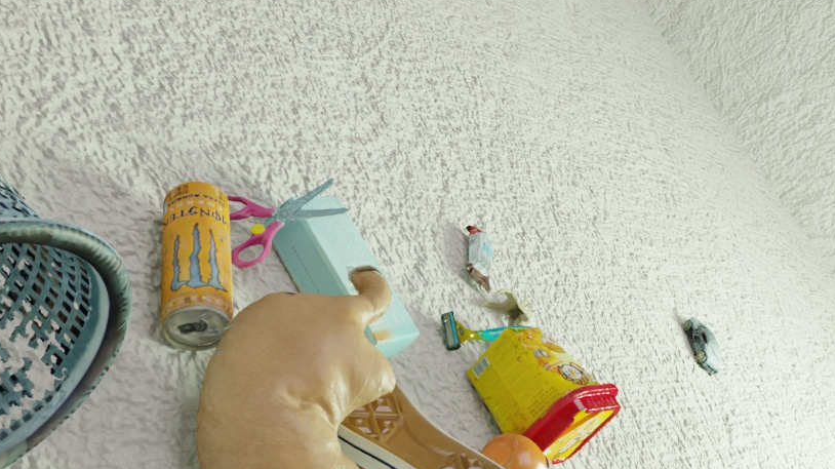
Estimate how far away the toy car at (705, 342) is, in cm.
151.7
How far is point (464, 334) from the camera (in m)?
1.05
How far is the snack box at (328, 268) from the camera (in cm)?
91.9
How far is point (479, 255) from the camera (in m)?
1.16
